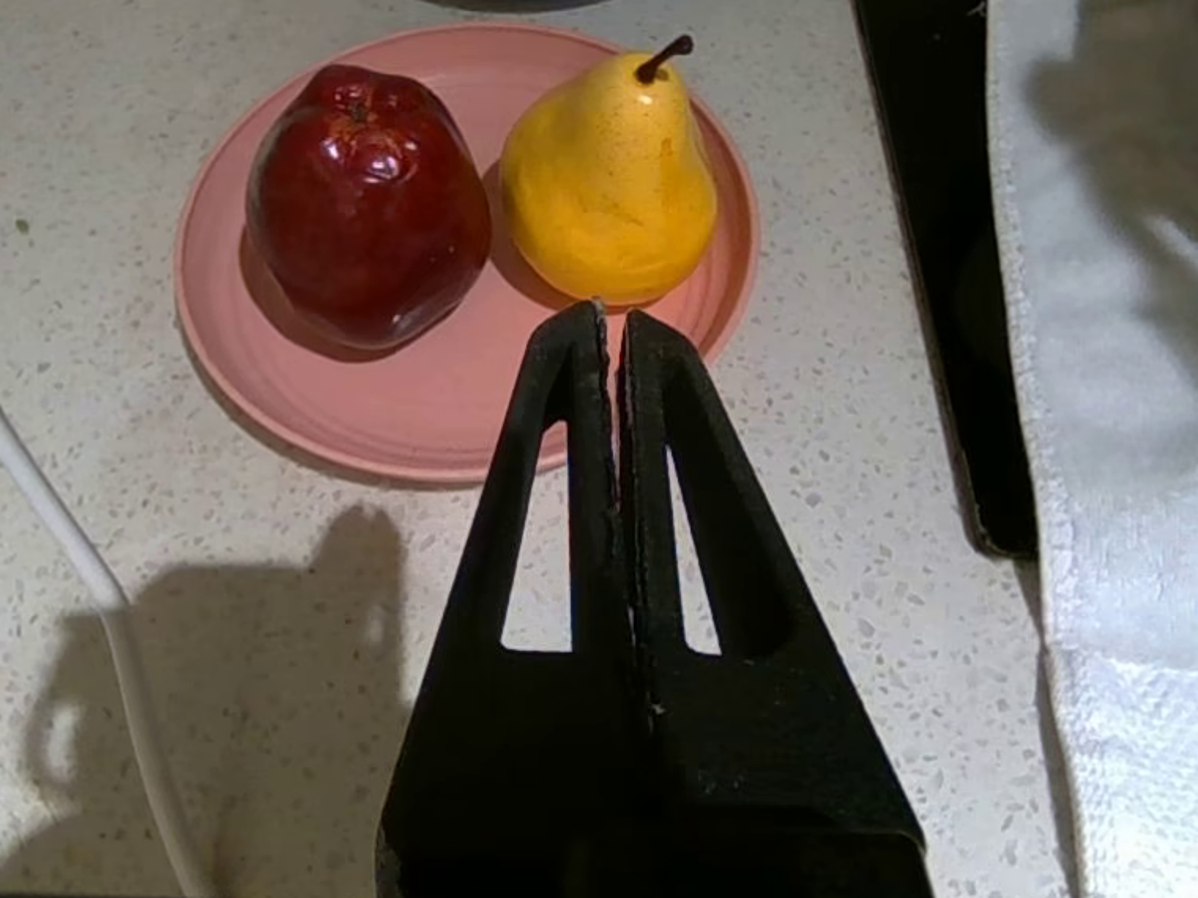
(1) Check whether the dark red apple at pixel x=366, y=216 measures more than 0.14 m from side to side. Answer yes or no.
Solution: no
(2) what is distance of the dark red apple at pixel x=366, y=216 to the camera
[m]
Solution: Approximately 0.280 m.
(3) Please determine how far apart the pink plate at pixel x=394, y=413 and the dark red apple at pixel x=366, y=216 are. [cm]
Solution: Approximately 7.1 cm.
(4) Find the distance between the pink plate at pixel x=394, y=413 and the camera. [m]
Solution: Roughly 0.325 m from the viewpoint.
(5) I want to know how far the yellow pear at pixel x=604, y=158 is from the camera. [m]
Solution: I'd say 0.290 m.
